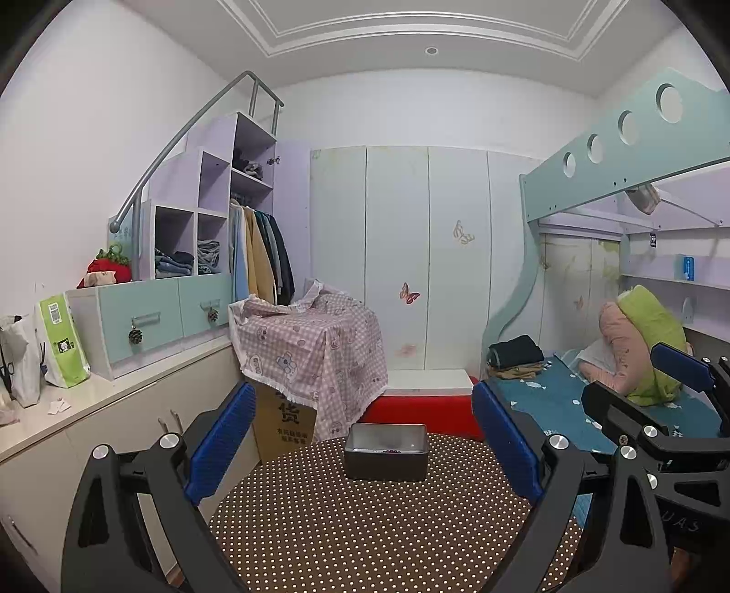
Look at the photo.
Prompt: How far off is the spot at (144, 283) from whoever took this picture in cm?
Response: Approx. 75.3 centimetres.

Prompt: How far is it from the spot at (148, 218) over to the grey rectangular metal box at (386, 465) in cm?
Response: Approx. 106.9 centimetres.

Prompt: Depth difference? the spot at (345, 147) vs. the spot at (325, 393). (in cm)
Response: Approx. 68.2 centimetres.

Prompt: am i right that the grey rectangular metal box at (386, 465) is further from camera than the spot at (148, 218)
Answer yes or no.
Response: No.

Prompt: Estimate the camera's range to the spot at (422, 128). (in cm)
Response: Approx. 162.8 centimetres.

